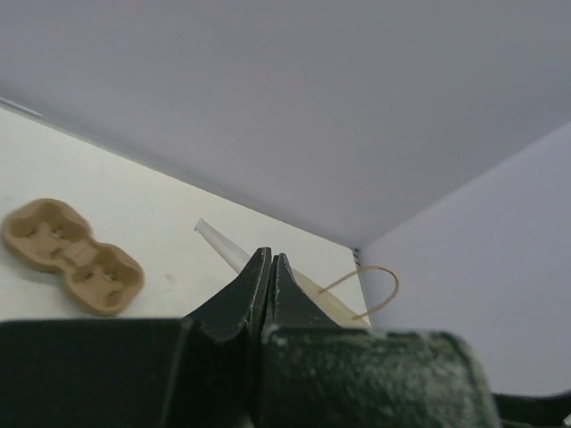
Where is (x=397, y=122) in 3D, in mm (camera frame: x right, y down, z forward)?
(256, -215, 787)

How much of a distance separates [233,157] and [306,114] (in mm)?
203

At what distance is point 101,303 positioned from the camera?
1.791 feet

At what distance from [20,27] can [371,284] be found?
1.06 m

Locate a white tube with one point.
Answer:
(223, 242)

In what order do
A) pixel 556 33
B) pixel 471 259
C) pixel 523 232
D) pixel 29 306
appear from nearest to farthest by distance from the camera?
pixel 29 306 → pixel 556 33 → pixel 523 232 → pixel 471 259

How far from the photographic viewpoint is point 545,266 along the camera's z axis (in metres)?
0.79

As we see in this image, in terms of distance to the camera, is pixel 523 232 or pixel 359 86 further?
pixel 523 232

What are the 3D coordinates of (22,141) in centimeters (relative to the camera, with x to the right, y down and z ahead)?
(-47.1, -13.8, 62.5)

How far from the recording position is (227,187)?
0.92 meters

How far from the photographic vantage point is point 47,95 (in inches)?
26.23

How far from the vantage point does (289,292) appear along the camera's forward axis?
0.313 ft

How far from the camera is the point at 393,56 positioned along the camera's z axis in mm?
659

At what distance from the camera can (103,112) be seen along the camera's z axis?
2.319 feet

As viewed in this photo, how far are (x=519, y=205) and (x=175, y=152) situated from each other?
0.85 meters

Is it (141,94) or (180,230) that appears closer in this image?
(141,94)

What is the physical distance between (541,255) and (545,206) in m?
0.12

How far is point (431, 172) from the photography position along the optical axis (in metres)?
0.93
